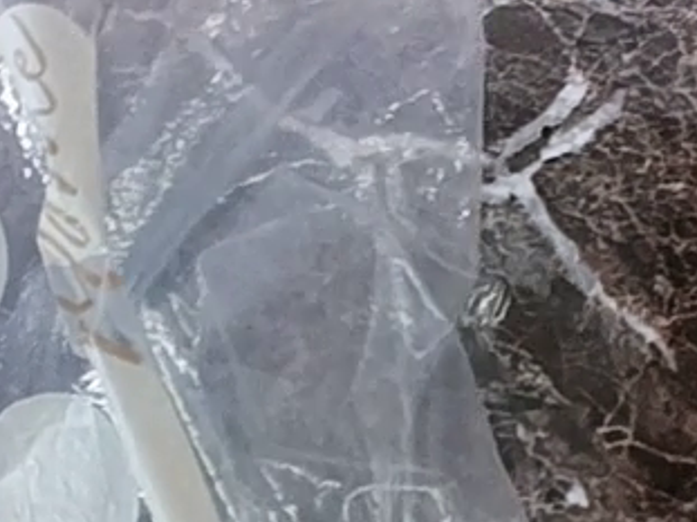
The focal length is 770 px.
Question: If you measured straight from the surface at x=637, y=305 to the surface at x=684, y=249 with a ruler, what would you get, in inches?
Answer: 0.5 inches

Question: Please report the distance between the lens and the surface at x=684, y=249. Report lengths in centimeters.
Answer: 11.7 centimeters

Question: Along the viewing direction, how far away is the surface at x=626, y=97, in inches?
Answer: 5.2 inches

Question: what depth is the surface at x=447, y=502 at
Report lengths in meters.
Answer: 0.119 meters

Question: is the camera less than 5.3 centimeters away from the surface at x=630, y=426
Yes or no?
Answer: No

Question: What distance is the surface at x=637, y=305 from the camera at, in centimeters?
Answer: 11.9 centimeters

